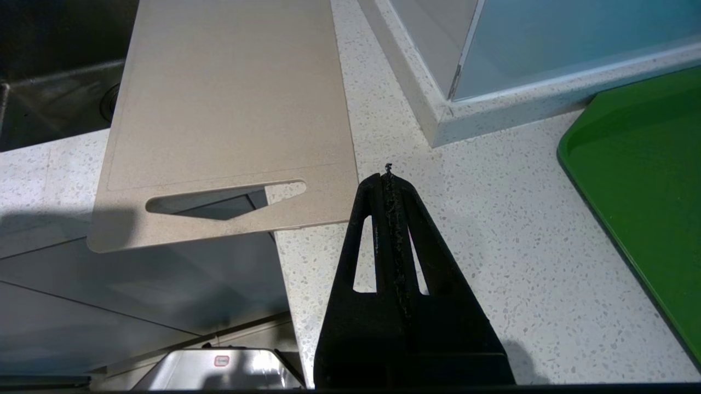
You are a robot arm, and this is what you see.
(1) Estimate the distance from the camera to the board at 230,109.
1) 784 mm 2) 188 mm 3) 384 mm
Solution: 3
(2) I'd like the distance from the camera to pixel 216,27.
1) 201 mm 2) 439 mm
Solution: 2
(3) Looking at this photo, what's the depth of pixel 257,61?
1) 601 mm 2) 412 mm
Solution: 2
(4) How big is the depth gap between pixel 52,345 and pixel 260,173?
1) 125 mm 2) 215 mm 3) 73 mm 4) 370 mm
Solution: 4
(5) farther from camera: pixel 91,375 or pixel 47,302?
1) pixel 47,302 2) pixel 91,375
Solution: 2
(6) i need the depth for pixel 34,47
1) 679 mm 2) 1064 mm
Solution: 1
